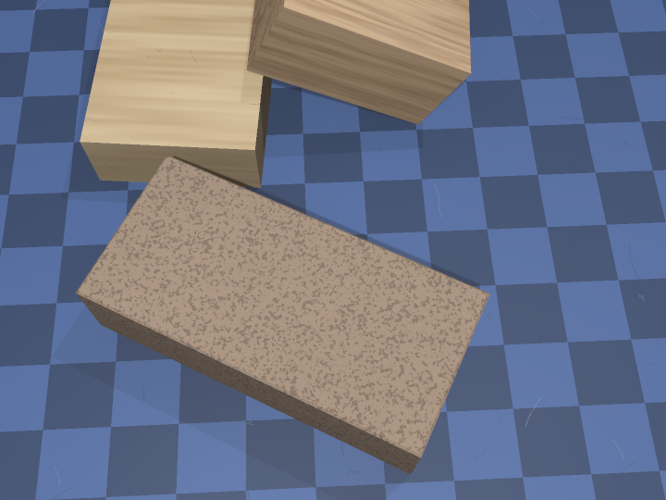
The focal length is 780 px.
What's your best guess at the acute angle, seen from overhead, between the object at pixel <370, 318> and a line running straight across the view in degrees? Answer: 25
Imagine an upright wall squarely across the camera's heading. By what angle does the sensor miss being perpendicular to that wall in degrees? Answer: 25
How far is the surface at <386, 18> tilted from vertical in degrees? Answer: 66
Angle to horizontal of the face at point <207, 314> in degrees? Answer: 0
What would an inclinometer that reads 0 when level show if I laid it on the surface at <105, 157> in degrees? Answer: 90
